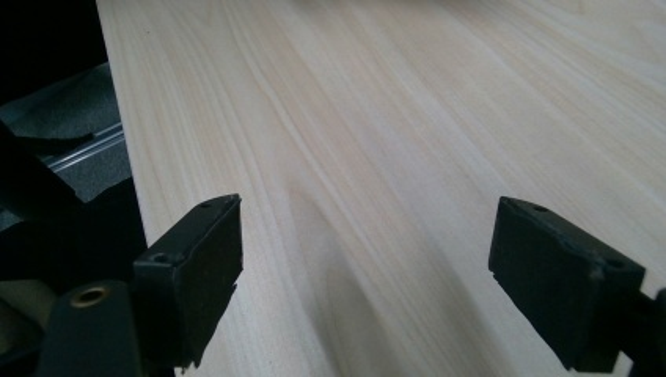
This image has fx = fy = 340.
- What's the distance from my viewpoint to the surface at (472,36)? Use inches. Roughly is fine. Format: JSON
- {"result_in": 7}
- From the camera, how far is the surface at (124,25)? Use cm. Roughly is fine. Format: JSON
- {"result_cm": 23}
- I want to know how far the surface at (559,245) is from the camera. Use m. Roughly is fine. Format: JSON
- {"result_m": 0.07}
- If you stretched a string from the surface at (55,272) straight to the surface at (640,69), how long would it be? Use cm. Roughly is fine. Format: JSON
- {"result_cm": 37}
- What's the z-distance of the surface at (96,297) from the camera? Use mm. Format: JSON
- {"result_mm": 61}
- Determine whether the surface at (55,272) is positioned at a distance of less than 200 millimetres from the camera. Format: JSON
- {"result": false}
